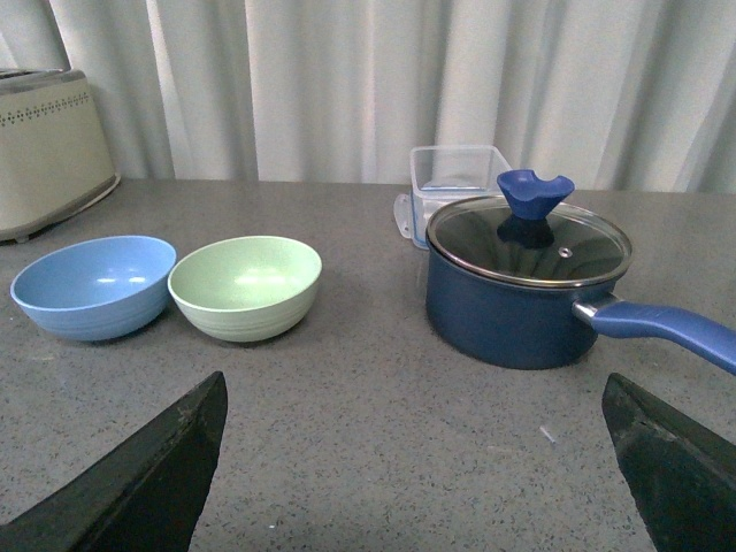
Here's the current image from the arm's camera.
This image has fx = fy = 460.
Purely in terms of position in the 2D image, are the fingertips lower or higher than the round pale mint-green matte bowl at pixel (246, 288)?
Lower.
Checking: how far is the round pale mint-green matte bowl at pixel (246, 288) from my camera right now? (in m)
0.465 meters.
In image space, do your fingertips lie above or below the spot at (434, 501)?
Above.
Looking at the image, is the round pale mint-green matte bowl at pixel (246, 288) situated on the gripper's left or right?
Left.
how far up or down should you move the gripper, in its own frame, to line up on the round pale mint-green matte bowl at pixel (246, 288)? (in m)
0.169 meters down.
